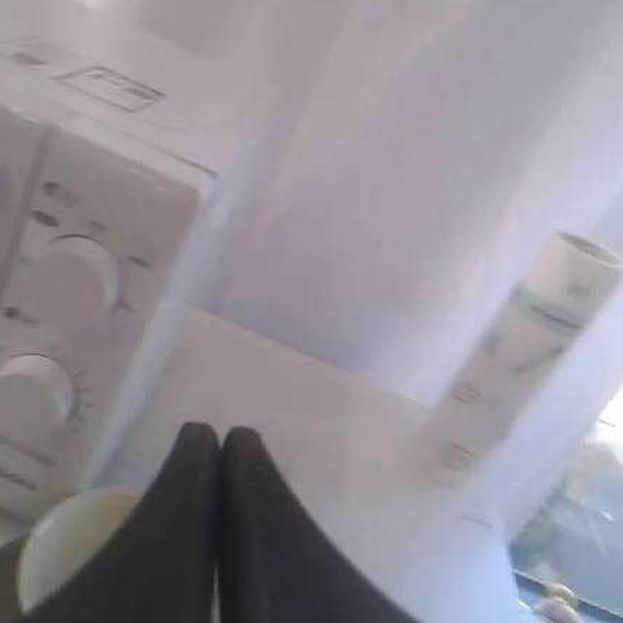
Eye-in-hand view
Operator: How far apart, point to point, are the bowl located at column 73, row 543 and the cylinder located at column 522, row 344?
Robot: about 41.0 cm
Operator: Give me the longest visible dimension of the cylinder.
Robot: about 26.1 cm
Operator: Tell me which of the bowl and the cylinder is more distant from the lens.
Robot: the cylinder
